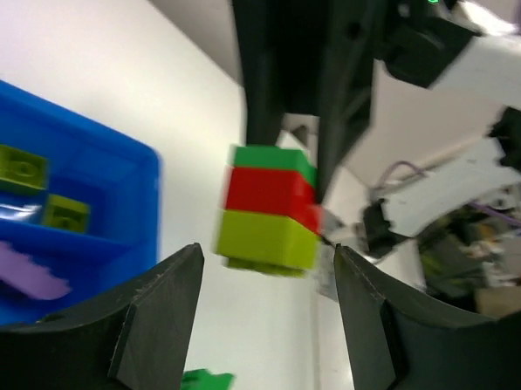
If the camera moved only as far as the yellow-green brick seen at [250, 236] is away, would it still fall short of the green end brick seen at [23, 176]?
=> yes
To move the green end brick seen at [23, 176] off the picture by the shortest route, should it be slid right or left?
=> left
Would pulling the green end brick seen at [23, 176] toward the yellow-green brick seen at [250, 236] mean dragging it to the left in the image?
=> no
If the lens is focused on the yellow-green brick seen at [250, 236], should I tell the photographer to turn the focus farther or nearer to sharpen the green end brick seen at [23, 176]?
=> farther
